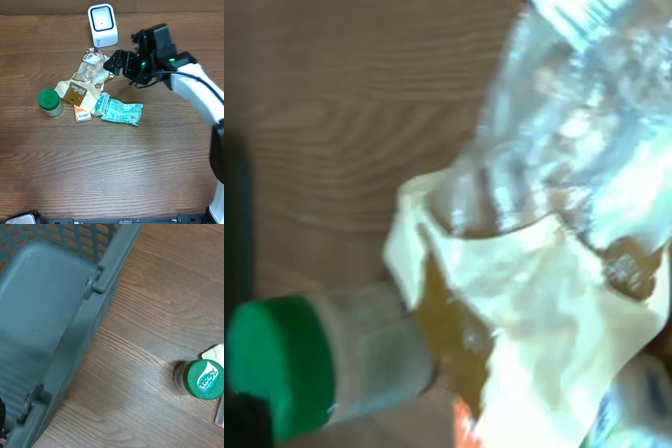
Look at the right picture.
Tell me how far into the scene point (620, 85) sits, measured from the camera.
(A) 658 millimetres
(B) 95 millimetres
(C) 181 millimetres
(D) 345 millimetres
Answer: C
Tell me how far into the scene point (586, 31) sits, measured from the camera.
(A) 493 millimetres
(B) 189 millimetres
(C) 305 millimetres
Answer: B
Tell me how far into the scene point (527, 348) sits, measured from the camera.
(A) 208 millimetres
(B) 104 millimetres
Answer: A
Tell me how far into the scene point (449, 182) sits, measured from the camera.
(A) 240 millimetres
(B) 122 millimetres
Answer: A
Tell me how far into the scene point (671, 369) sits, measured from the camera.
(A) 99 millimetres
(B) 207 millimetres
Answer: B
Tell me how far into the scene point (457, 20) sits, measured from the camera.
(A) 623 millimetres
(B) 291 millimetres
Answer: B
